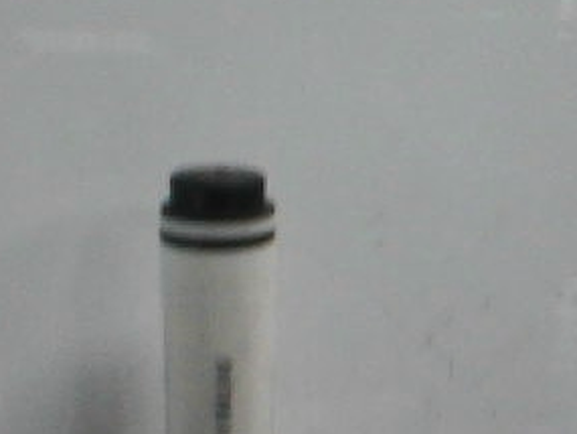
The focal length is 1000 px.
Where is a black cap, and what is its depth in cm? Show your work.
Pixel: (203, 191)
Edge pixels: (171, 192), (264, 192)
Span in pixels = 264 - 171 = 93 px
True span ≈ 1.3 cm
Distance = focal length × true span / span in pixels = 1000 × 1.3 / 93 = 14.0 cm
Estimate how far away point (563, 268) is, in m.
0.184
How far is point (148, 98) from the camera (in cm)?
12.9
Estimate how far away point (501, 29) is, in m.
0.160
